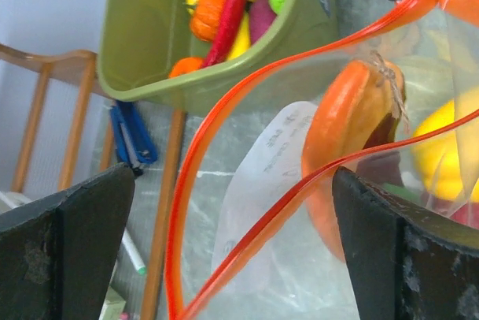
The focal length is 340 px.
Please tell me the depth of the yellow pepper located at (242, 40) as seen from the camera. Tell me briefly.
It's roughly 441 mm from the lens.

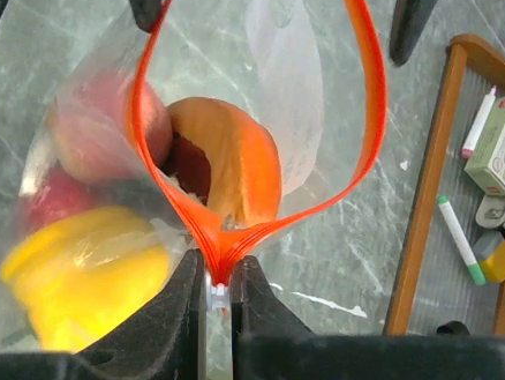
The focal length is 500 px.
Please tell me the depth of the yellow pepper located at (84, 270) as seen from the camera. Tell me briefly.
It's roughly 256 mm from the lens.

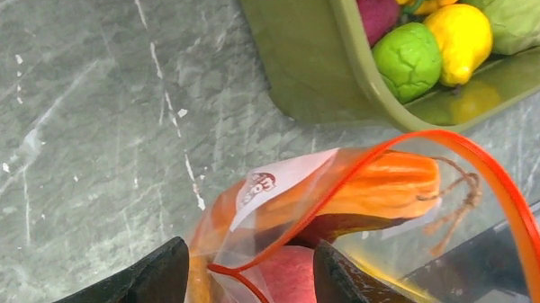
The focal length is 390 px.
Please tell me the depth of the green cabbage located at (519, 4) as seen from the camera. Tell me briefly.
It's roughly 381 mm from the lens.

